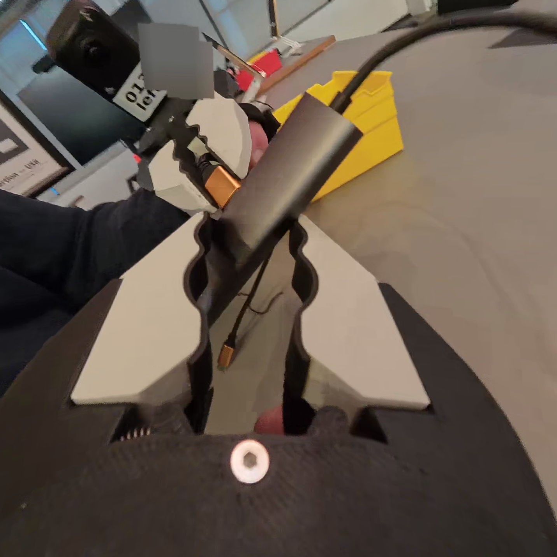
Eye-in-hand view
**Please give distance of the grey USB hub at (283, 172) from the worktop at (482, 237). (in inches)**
A string stretched from the grey USB hub at (283, 172) to the worktop at (482, 237) would measure 8.8 in.

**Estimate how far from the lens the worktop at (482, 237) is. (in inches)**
The distance between the lens and the worktop at (482, 237) is 10.7 in.

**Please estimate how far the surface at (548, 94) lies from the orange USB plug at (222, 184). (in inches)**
The distance separating the surface at (548, 94) and the orange USB plug at (222, 184) is roughly 16.6 in.

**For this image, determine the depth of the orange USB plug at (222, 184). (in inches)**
Along the camera's viewing axis, the orange USB plug at (222, 184) is 5.5 in out.

